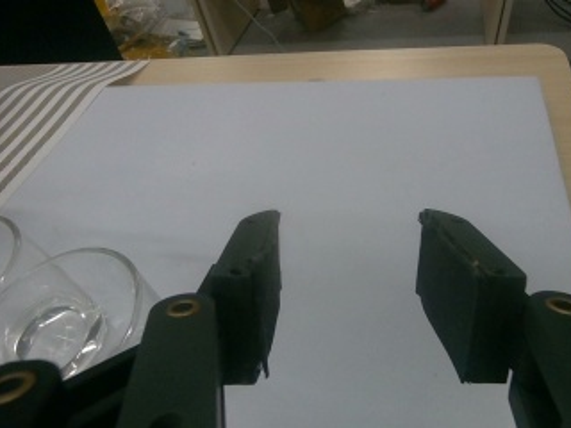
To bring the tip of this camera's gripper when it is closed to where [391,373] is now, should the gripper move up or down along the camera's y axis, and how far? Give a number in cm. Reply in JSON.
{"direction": "down", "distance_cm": 7.7}

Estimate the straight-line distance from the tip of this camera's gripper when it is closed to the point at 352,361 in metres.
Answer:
0.12

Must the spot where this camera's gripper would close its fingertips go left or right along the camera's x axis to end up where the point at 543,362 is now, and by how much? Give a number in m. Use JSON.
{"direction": "right", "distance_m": 0.021}

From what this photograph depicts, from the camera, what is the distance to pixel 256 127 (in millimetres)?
358

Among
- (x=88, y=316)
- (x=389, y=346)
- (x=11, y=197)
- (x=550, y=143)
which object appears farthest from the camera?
(x=11, y=197)

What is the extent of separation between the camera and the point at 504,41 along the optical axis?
1.47 metres

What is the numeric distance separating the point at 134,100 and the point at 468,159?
13.58 inches

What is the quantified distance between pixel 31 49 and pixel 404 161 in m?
1.36

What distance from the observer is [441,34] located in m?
1.67

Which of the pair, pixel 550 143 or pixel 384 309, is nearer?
pixel 384 309

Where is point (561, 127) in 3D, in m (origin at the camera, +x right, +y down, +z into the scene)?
(0.231, -0.073, 0.305)

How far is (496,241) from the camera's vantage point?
0.23 m

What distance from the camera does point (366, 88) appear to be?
0.36 metres

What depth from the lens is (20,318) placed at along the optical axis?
0.20 metres

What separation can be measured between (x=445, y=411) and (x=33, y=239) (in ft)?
1.05

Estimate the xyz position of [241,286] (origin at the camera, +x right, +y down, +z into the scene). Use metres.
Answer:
(-0.008, 0.014, 0.075)

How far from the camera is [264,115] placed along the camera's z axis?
1.203 ft

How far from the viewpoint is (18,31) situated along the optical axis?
3.922ft

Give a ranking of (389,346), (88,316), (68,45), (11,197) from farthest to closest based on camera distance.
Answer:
(68,45) > (11,197) > (88,316) > (389,346)

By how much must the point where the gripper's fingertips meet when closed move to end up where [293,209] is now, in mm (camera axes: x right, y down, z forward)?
(-11, -10, 174)

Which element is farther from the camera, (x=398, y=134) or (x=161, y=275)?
(x=398, y=134)

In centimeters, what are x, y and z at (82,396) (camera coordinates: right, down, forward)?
(-3.2, 2.9, 6.4)

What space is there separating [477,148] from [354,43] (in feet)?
5.42

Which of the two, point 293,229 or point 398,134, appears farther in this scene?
point 398,134

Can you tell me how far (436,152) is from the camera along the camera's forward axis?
290mm

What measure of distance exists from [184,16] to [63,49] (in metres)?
0.96

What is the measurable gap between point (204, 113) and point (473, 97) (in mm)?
250
